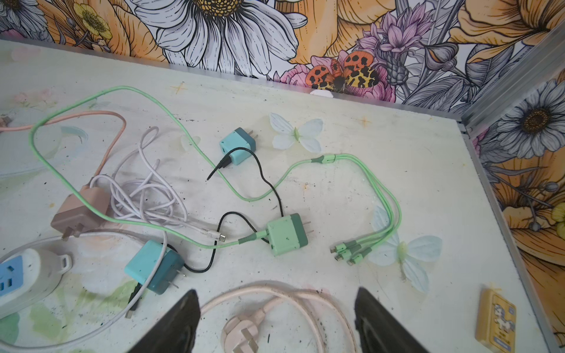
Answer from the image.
Pixel (235,184) appears at a camera distance of 31 cm.
Measured from the camera, pixel (406,321) is 24 cm away.
Of pixel (302,192) and pixel (424,100), the one in front from the camera's view is pixel (302,192).
In the comparison between pixel (498,299) and pixel (241,13), the closer to the camera is pixel (498,299).
The actual distance between pixel (424,100) and pixel (235,184) is close to 46 cm.
The distance between the lens and pixel (261,222) is 28 cm.
The segment joining pixel (406,321) and pixel (498,299) has a length of 12 cm.
